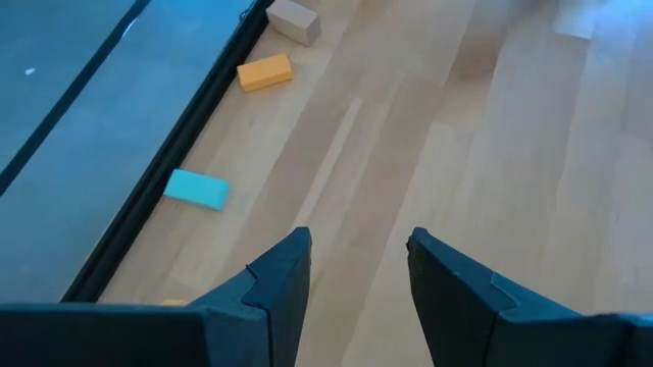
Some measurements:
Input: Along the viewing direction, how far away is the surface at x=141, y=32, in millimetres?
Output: 458 millimetres, roughly.
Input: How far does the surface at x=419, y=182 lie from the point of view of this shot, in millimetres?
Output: 345 millimetres, roughly.
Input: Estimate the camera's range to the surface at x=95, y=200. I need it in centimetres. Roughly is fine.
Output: 36 centimetres, roughly.
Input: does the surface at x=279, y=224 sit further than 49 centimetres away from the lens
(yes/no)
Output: no
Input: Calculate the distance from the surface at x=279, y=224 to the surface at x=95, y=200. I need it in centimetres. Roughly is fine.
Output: They're about 21 centimetres apart.
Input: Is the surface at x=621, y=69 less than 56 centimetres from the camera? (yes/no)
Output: yes
